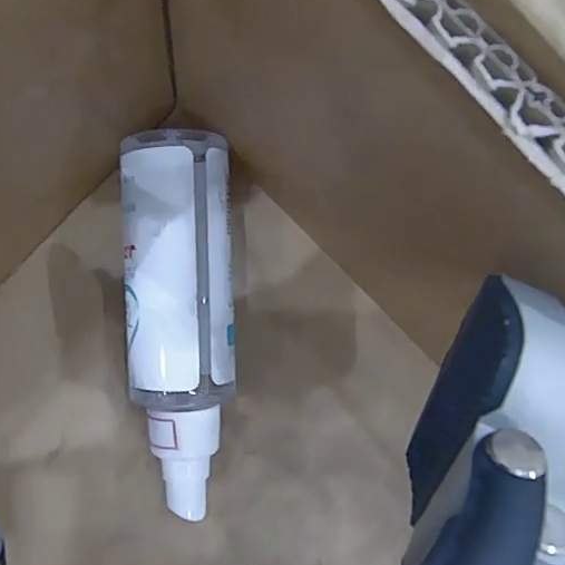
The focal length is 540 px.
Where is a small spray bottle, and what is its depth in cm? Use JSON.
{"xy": [177, 275], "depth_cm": 17.6}
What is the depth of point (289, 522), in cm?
22.0
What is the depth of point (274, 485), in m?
0.219
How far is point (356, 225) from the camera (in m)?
0.169
